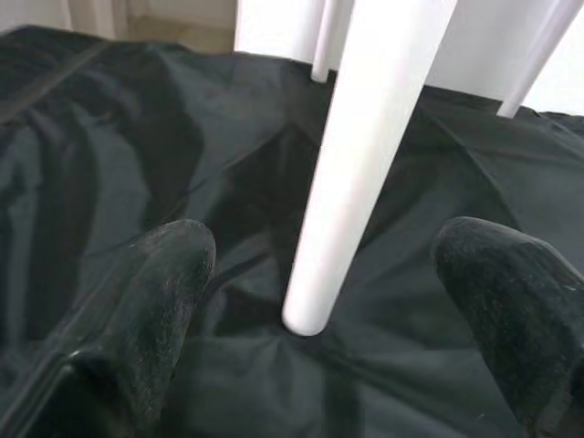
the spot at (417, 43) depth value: 13.4 centimetres
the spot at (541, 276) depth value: 6.7 centimetres
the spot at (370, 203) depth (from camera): 17.7 centimetres
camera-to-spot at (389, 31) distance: 13.2 centimetres
